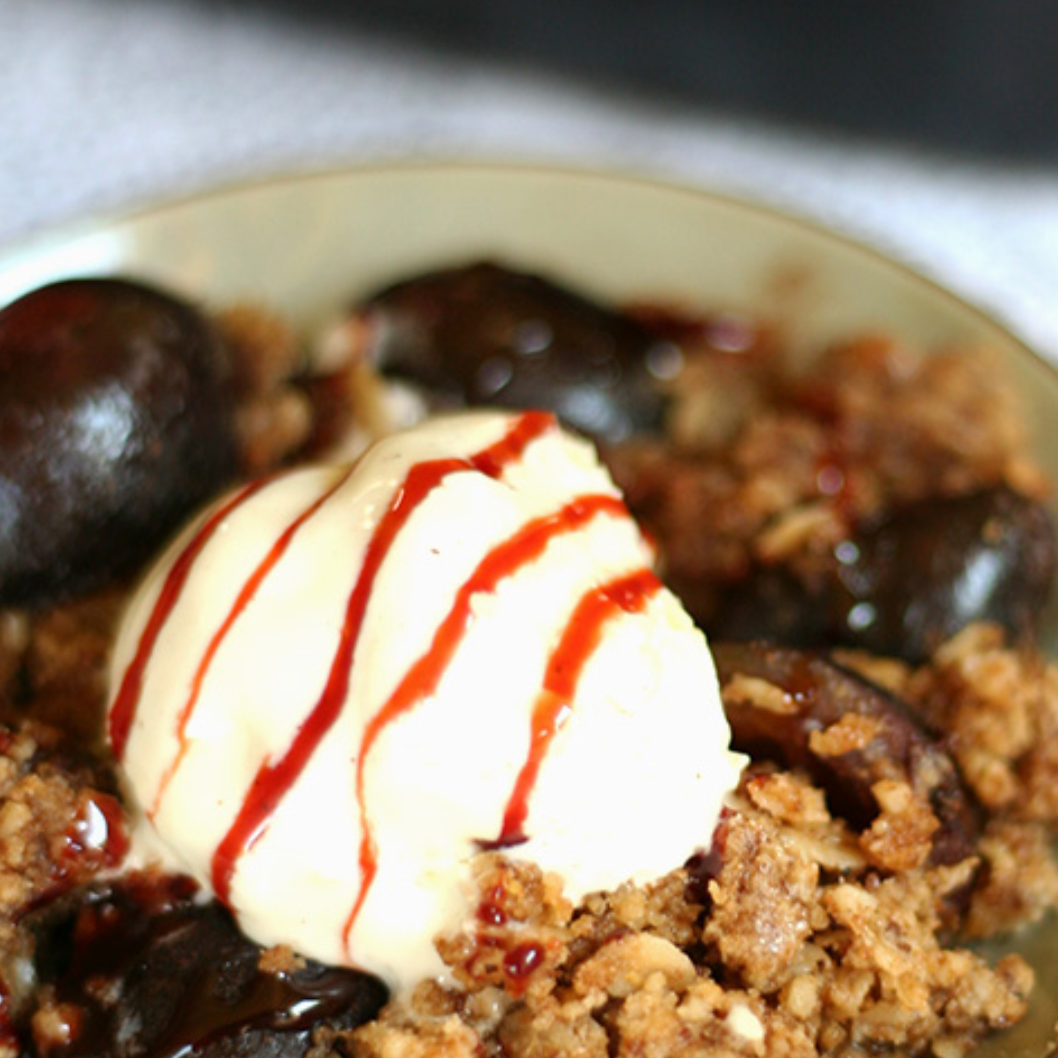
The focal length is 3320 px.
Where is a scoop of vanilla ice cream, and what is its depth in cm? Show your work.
Pixel: (418, 691)
Endpoints: (115, 747), (700, 635)
Span in the image = √((700 − 115)² + (747 − 635)²) = 596 px
Actual span ≈ 5.5 cm
Depth = focal length × actual span / span in the image = 3320 × 5.5 / 596 = 30.6 cm
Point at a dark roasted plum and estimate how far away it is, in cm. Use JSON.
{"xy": [189, 1056], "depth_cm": 29.2}
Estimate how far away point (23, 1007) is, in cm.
30.6
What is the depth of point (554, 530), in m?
0.319
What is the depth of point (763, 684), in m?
0.320
